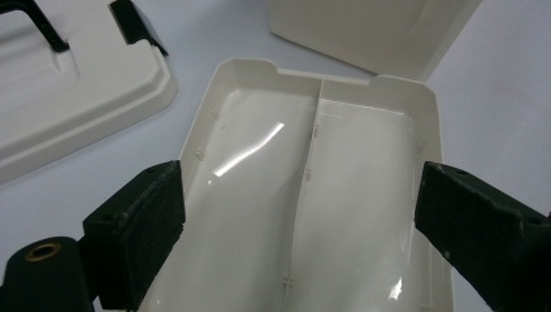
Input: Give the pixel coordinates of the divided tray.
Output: [312, 195]
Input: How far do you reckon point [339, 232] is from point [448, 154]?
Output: 10.6 cm.
